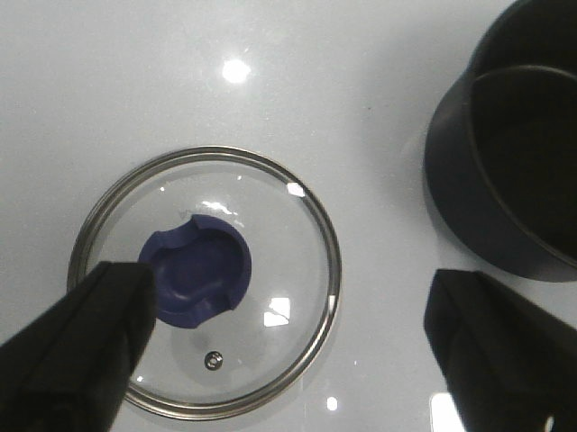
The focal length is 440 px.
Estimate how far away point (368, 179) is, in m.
0.307
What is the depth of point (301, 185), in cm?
29.8
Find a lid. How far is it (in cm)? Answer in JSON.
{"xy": [233, 229], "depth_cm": 24.1}
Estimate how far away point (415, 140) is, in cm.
31.4
